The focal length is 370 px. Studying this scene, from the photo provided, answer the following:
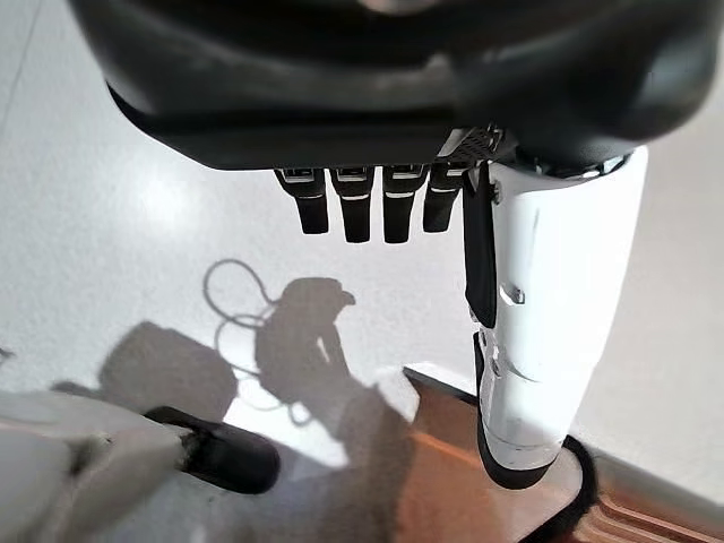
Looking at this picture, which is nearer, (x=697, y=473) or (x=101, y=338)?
(x=101, y=338)

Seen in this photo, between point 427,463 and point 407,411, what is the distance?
7.5 centimetres

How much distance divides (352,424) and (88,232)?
0.463 m

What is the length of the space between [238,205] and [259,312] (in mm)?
180

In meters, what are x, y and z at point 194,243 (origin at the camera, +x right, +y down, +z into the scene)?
(-0.270, -0.033, 0.549)

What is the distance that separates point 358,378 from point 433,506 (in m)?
0.204

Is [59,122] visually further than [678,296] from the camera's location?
No

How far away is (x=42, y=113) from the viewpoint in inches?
21.87

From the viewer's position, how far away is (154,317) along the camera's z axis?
0.503 m

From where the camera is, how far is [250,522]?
1.514 ft

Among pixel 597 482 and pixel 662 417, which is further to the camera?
pixel 662 417

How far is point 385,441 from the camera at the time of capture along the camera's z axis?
1.738 ft

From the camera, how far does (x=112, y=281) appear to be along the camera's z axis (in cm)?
50.4

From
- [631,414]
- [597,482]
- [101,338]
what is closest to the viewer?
[597,482]

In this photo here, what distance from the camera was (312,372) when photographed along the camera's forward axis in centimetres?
53.5

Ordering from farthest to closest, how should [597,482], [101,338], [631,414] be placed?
[631,414]
[101,338]
[597,482]

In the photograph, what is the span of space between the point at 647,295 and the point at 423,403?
1.643 ft

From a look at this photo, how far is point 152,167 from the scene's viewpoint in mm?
572

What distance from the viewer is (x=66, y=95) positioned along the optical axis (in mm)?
573

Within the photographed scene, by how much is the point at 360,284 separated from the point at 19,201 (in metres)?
0.496

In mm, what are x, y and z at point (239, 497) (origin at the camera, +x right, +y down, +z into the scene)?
(-172, 294, 466)

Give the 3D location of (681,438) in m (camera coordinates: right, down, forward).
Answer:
(0.541, 0.305, 0.647)

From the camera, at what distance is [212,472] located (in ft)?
1.391
